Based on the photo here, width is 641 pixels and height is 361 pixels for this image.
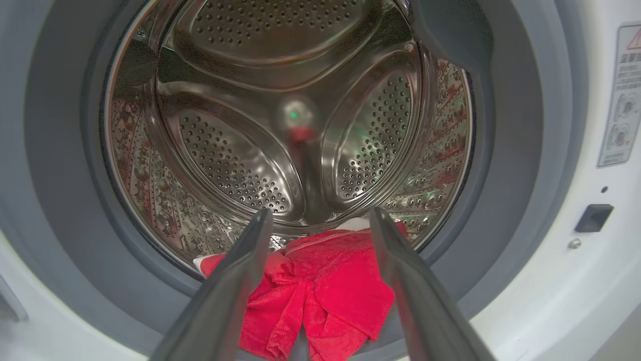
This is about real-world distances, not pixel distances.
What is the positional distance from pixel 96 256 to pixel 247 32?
38.4cm

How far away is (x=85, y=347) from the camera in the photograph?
0.172 meters

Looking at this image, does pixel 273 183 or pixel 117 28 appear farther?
pixel 273 183

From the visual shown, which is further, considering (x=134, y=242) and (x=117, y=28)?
(x=134, y=242)

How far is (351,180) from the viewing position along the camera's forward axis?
54.5 cm

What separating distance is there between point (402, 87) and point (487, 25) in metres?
0.353

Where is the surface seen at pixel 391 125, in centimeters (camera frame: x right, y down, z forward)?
(14.4, -13.4, 49.5)

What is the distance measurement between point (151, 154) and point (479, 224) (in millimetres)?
462

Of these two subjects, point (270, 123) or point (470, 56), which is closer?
point (470, 56)

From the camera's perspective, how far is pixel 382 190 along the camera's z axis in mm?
555

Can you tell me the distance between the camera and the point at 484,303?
187 millimetres

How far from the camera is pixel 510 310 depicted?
20.1 centimetres

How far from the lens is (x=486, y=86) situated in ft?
0.539

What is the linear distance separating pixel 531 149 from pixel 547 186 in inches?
1.00

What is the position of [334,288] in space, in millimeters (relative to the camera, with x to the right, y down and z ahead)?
(14, 87, 222)

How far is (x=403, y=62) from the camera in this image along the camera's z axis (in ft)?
1.426

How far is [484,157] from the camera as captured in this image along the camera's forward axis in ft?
0.627
